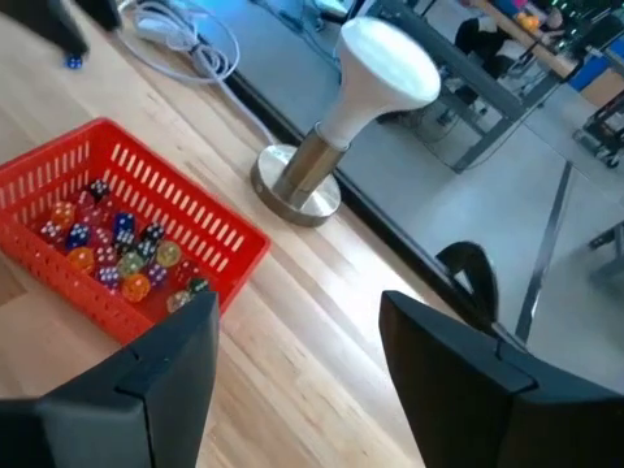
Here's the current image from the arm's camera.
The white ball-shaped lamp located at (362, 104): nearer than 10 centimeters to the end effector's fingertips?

no

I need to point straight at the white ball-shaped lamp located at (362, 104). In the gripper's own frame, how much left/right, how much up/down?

right: 6.8 centimeters; up: 3.3 centimeters

